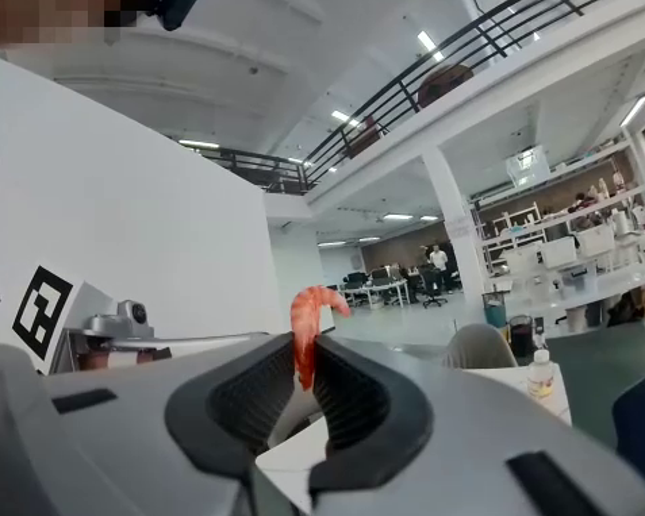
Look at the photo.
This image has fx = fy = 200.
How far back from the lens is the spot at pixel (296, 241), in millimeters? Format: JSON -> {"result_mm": 5253}
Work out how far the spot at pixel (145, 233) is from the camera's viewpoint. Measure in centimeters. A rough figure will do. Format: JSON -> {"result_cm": 86}
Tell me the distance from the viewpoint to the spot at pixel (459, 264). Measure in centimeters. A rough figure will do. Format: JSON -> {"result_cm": 209}
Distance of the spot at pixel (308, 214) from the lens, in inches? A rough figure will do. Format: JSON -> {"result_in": 156}
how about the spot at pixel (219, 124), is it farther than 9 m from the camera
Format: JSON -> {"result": false}
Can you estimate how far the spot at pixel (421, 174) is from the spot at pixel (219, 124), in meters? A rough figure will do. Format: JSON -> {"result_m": 5.36}
